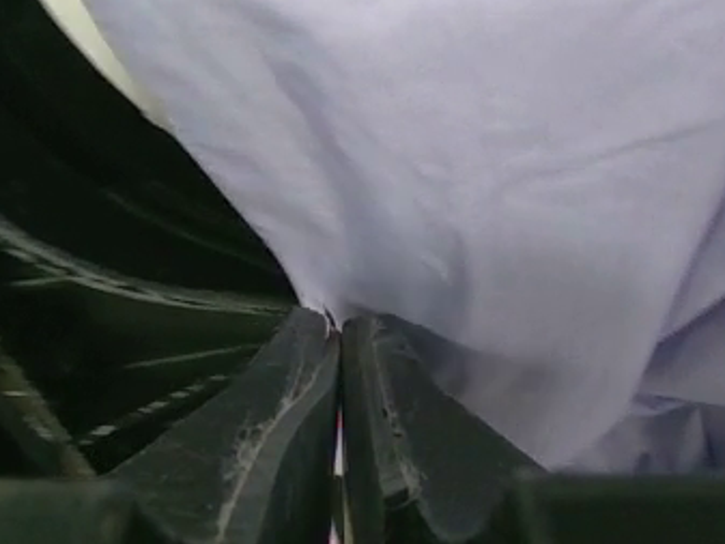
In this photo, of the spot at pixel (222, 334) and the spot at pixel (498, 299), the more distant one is the spot at pixel (222, 334).
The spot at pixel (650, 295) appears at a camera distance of 13.0 cm.
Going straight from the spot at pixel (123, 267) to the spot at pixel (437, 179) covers 6.2 cm.
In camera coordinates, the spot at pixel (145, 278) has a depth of 16.3 cm.
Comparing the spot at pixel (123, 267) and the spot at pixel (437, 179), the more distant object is the spot at pixel (123, 267).
